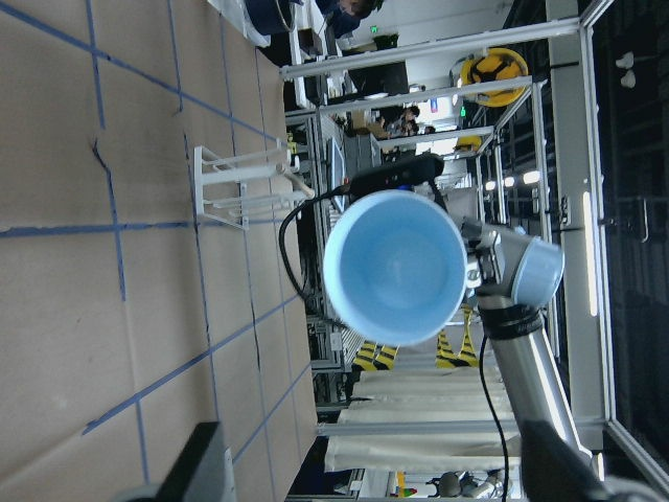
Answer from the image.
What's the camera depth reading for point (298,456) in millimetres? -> About 1391 mm.
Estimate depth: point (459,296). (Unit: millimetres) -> About 302 mm.
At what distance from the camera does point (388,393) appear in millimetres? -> About 2038 mm.
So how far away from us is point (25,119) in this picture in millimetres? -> About 528 mm.
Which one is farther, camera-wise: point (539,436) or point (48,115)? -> Point (48,115).
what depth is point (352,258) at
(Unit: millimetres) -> About 300 mm.
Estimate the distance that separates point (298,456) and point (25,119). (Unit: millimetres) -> About 1157 mm.
